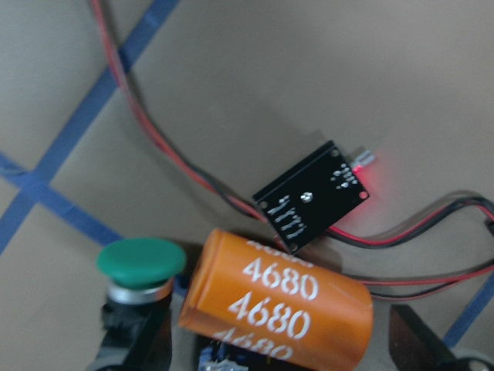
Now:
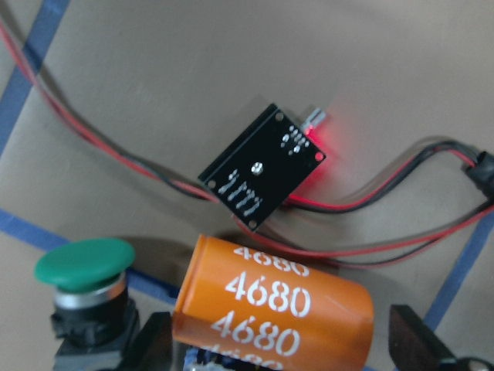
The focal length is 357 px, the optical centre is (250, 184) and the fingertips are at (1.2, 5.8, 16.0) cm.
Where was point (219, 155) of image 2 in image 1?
[275, 179]
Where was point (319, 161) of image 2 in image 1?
[362, 198]
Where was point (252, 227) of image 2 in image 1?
[292, 250]
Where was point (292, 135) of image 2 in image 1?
[343, 172]
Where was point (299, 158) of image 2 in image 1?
[345, 193]
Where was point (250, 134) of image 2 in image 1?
[306, 164]
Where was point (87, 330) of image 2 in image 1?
[134, 326]
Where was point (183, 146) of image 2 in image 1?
[241, 165]
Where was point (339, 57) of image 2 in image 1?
[394, 106]
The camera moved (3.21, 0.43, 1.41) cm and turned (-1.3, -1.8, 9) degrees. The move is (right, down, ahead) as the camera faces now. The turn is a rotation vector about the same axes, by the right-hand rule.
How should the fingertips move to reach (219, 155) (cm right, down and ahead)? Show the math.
Same point in image 1: (275, 179)
Lens distortion: small
With the camera's turn undone = (275, 179) rotated by (1.3, 1.8, -9) degrees = (285, 166)
Disparity in x = 285 - 219 = 66 px
Pixels from centre = 285 - 250 = 35 px
Depth = (focal length * move right - pixels from centre * move ahead) / disparity = (357 * 3.21 - 35 * 1.41) / 66 = (1145.97 - 49.35) / 66 = 1096.62 / 66 = 16.6 cm
Right of the camera = (x - centre x) * depth / focal length = (219 - 250) * 16.6 / 357 = -1.4 cm
Down from the camera = (y - centre y) * depth / focal length = (155 - 184) * 16.6 / 357 = -1.3 cm
Offset = (right, down, depth) - fingertips = (-1.4, -1.3, 16.6) - (1.2, 5.8, 16.0) = (-2.6, -7.1, 0.6) cm
Between the fingers? no
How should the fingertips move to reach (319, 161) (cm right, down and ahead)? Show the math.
Same point in image 1: (362, 198)
Lens distortion: small
With the camera's turn undone = (362, 198) rotated by (1.3, 1.8, -9) degrees = (375, 171)
Disparity in x = 375 - 319 = 56 px
Pixels from centre = 375 - 250 = 125 px
Depth = (focal length * move right - pixels from centre * move ahead) / disparity = (357 * 3.21 - 125 * 1.41) / 56 = (1145.97 - 176.25) / 56 = 969.72 / 56 = 17.3 cm
Right of the camera = (x - centre x) * depth / focal length = (319 - 250) * 17.3 / 357 = 3.3 cm
Down from the camera = (y - centre y) * depth / focal length = (161 - 184) * 17.3 / 357 = -1.1 cm
Offset = (right, down, depth) - fingertips = (3.3, -1.1, 17.3) - (1.2, 5.8, 16.0) = (2.1, -6.9, 1.3) cm
Between the fingers? no
